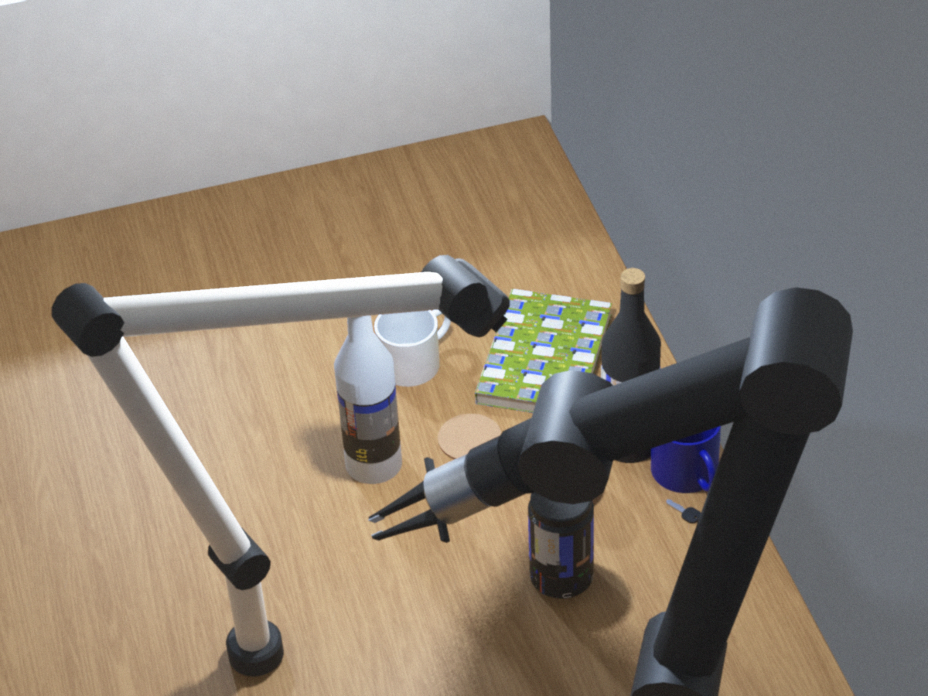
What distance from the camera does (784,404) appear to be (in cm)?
197.1

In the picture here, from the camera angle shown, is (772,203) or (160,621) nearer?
(160,621)

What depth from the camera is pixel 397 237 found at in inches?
123.12

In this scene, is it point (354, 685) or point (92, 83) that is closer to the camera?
point (354, 685)

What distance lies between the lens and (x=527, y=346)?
114.76 inches

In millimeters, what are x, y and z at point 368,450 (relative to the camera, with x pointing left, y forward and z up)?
(125, 2726, -134)

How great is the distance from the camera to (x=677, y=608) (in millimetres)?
2262

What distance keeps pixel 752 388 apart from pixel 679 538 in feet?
2.443

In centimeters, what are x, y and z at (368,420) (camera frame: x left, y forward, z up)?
(12.3, 268.7, -9.3)

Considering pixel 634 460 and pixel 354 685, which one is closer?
pixel 354 685

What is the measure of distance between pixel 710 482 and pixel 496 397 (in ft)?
1.113

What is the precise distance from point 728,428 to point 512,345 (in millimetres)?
904

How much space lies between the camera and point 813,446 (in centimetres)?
367.6

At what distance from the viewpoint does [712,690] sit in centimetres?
232.9

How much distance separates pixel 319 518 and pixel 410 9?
830mm

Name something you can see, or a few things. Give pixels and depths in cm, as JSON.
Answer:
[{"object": "mug", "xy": [412, 344], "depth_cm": 284.8}, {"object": "coaster", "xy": [465, 434], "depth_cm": 282.4}]

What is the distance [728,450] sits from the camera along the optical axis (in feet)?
6.845

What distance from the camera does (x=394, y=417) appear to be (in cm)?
271.4
